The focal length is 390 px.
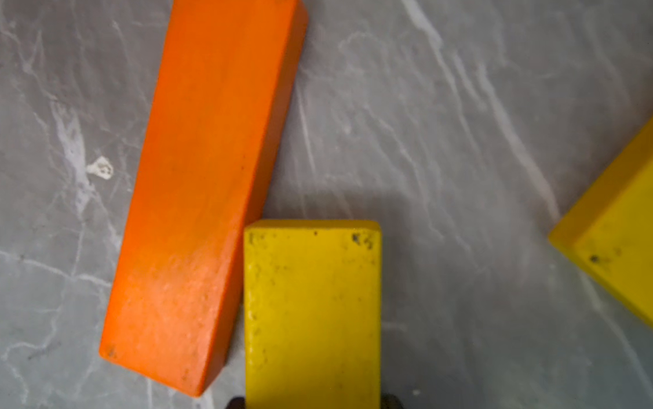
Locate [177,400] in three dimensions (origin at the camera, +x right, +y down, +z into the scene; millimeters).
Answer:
(-42, 51, 108)

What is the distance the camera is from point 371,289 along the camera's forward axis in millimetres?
84

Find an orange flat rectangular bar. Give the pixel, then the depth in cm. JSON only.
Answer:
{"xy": [206, 180], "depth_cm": 8.9}

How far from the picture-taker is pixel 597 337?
0.298 feet

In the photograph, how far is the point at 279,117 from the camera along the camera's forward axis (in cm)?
9.4

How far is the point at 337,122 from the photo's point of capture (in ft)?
0.317

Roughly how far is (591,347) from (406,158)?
0.058 m

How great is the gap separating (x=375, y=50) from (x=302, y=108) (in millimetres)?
22

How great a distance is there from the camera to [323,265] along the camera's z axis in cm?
8.4

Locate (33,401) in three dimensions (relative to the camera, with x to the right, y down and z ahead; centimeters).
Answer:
(-8.9, 5.5, 11.6)

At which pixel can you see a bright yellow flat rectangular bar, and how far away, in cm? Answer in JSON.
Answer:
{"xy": [312, 314], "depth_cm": 8.4}

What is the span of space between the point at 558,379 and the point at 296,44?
0.094 metres

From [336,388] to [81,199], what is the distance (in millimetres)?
85

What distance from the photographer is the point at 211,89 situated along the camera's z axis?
0.288 ft

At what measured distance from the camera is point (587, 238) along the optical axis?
0.076 metres

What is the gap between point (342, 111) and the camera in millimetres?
96

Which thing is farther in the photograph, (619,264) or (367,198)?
(367,198)
